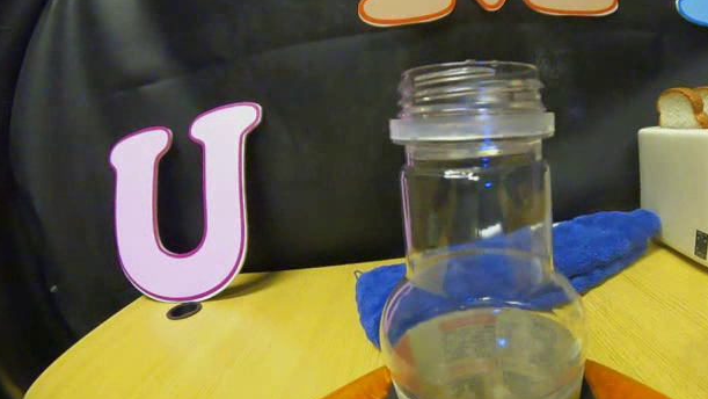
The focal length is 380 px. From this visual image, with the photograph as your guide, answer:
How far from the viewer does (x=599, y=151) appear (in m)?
0.43

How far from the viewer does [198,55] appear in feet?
1.58

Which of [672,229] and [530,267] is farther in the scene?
[672,229]

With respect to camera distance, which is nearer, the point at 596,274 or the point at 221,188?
the point at 596,274

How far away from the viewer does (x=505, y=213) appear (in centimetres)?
7.6

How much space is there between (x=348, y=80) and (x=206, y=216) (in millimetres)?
278

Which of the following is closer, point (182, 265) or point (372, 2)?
point (372, 2)

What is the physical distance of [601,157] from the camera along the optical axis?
0.43 metres

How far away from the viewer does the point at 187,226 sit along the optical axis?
54.1 cm

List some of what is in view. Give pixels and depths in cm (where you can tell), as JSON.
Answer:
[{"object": "counter", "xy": [214, 363], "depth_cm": 30.4}, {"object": "water bottle", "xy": [483, 317]}]

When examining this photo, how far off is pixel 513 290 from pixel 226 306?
1.462 ft

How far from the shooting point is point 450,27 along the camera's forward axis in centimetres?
41.7

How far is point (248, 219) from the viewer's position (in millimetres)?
541

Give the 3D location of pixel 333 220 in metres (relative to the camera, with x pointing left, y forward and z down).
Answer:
(0.030, 0.519, 0.033)

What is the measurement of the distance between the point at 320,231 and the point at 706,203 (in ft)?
1.56

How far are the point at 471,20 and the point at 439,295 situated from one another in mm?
449

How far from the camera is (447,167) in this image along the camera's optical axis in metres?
0.08

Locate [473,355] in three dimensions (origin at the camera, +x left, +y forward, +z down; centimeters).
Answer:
(-2.5, 7.6, 4.2)
